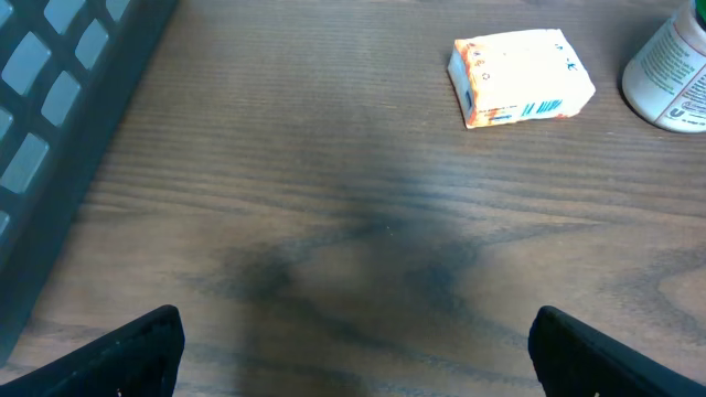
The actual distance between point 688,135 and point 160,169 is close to 0.329m.
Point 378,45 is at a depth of 0.255m.
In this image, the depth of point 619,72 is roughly 0.245m.
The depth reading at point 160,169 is 0.216m.
